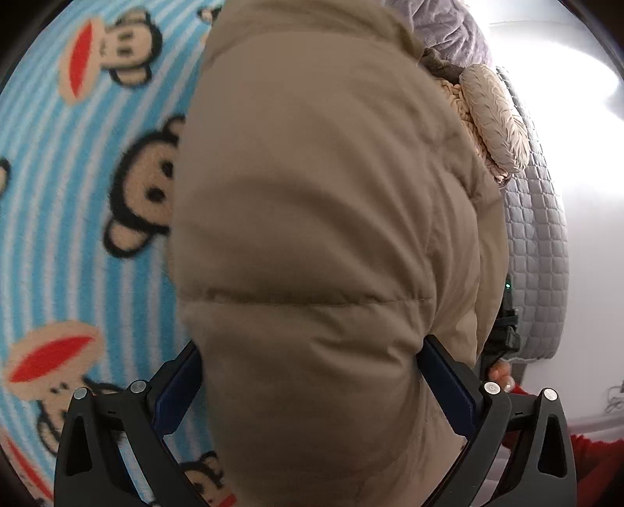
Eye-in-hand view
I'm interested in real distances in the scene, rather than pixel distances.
Q1. distance the spot at pixel 131,392 and the spot at pixel 174,381
A1. I get 1.8 centimetres.

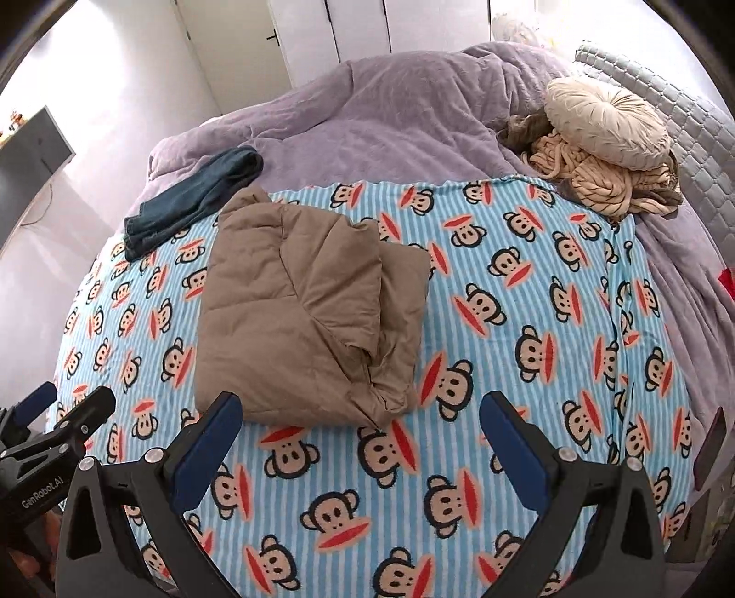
Q2. distance the spot at pixel 317,360 and the spot at pixel 160,290
A2. I get 41.4 centimetres.

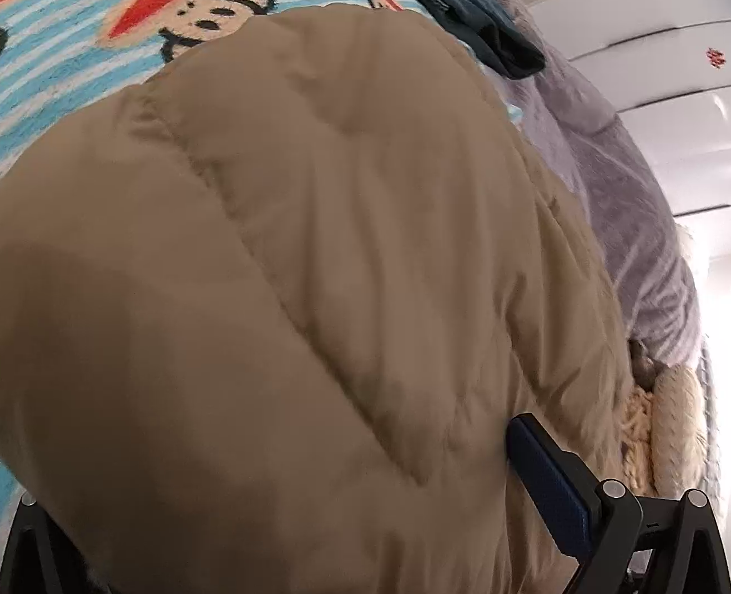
Q3. distance the spot at pixel 316,318 and the spot at pixel 611,174
A3. I get 86.5 centimetres.

